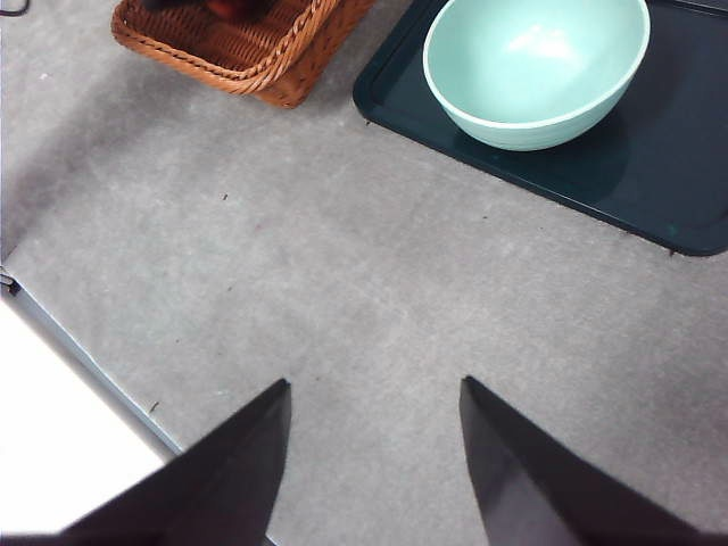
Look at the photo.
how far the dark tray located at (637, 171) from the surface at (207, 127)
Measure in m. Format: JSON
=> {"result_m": 0.321}
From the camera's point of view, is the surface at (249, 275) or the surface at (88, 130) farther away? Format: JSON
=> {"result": "surface at (88, 130)"}
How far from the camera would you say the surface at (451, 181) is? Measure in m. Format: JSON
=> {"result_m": 0.337}
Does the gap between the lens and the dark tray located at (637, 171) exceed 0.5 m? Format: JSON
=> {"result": false}
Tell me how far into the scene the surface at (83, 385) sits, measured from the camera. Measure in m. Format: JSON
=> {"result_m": 0.364}
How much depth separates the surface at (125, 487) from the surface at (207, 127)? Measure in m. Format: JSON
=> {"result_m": 0.100}
